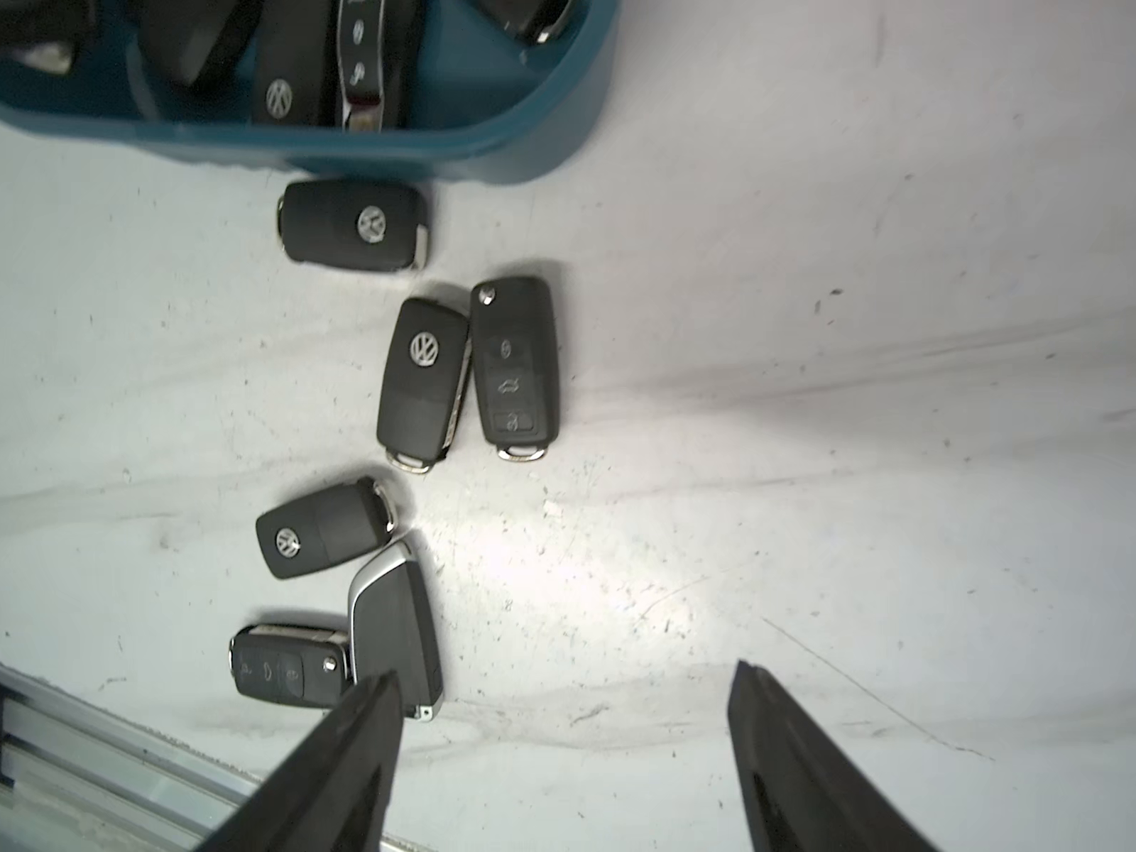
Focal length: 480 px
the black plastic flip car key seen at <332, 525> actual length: 0.07 m
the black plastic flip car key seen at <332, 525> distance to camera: 0.21 m
